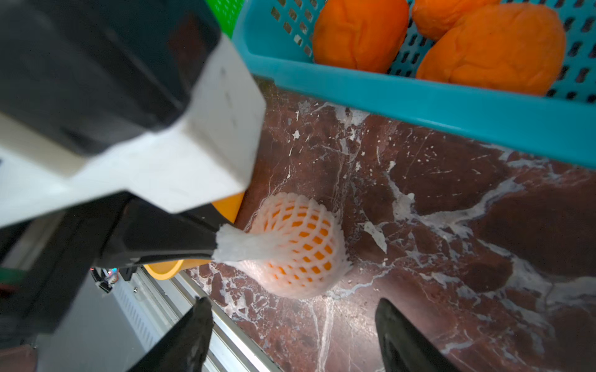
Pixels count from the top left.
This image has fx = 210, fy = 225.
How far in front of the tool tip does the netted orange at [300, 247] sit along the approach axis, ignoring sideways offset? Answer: Along the gripper's pointing direction, the netted orange at [300, 247] lies ahead of the fingertips by 4.2 cm.
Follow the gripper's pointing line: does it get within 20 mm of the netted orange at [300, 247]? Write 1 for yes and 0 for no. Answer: 1
